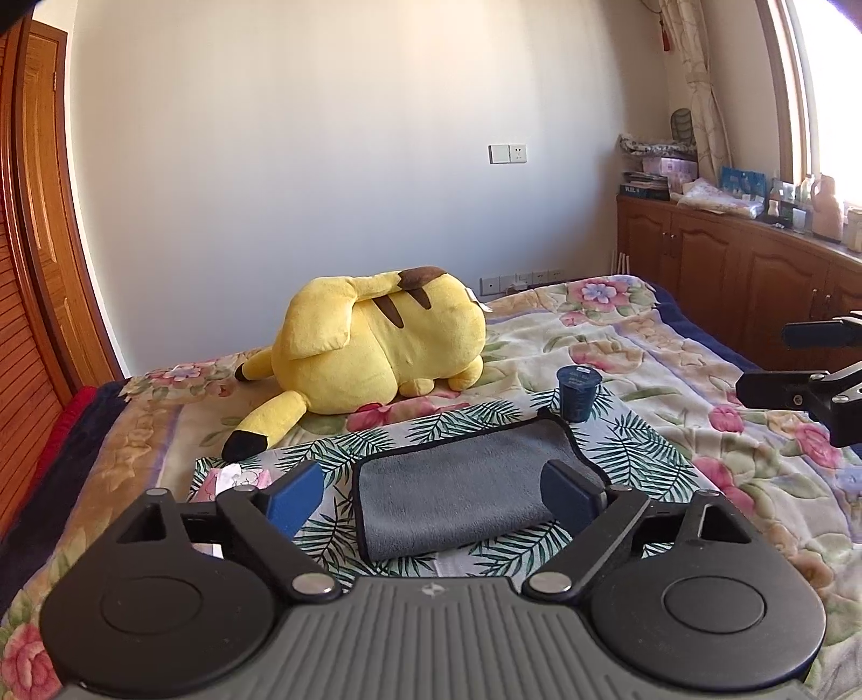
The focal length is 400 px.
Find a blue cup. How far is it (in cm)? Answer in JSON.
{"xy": [579, 380], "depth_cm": 56.5}
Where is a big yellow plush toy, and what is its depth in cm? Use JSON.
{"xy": [354, 341], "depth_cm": 65.4}
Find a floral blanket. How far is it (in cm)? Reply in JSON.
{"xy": [773, 462], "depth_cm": 44.3}
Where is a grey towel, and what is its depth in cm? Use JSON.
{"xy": [447, 494], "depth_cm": 46.3}
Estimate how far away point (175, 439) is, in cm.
61.3
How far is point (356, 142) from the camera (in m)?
1.40
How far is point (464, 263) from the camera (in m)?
1.73
